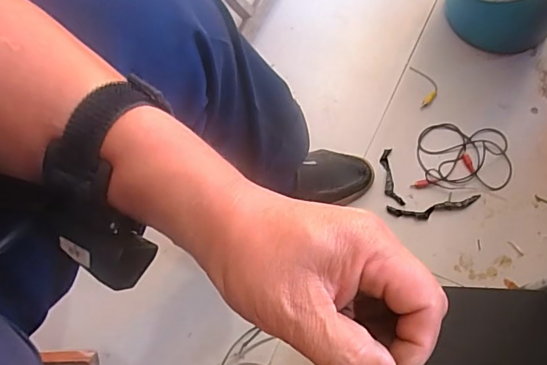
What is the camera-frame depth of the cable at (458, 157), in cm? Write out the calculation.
Edges: (416, 157), (509, 157)
Real size across the line of sight: about 16.1 cm
Size in pixels = 509 - 416 = 93 px
Focal length: about 460 px
Distance from the camera = focal length * real size / size in pixels = 460 * 16.1 / 93 = 79.6 cm
